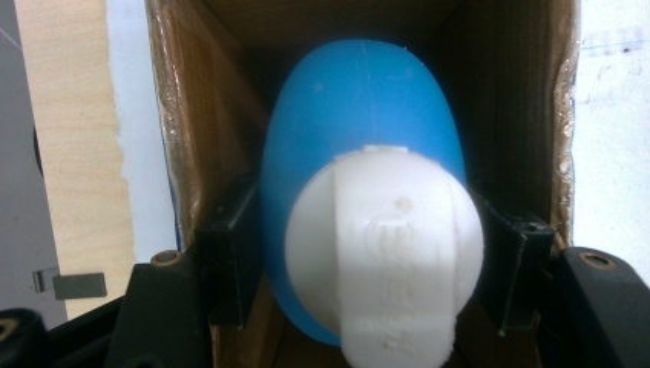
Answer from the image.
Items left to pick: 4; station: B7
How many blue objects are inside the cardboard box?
There is one blue object inside the box.
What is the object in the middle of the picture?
A blue bottle with a white cap
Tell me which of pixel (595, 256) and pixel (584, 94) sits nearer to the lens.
Pixel (595, 256).
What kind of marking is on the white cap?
Raised, embossed lettering
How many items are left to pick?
4 items
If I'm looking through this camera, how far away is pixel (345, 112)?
3.1 inches.
